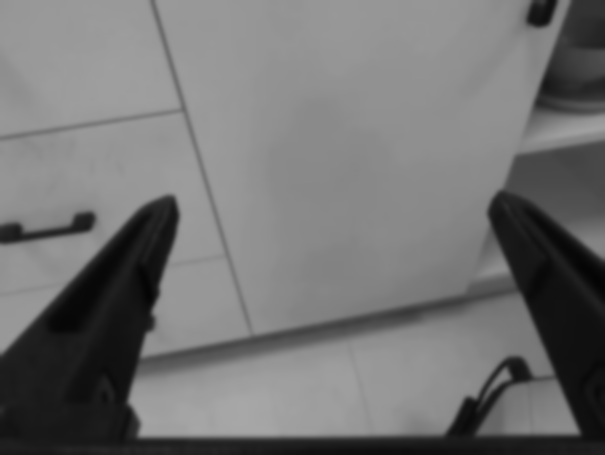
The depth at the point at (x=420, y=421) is 67 cm.
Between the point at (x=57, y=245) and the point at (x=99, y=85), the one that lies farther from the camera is the point at (x=57, y=245).
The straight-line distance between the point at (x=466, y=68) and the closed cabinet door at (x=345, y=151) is 15 cm.
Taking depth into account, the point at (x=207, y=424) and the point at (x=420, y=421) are 36 cm apart.
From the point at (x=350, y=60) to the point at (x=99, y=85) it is 23 cm.
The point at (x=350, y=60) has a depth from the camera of 39 cm.
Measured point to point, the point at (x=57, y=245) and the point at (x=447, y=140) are 48 cm apart.
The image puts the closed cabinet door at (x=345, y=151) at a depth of 46 cm.
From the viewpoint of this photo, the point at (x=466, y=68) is 42 cm away.
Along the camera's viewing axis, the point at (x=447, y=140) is 48 cm out.
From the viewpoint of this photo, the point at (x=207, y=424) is 69 cm away.
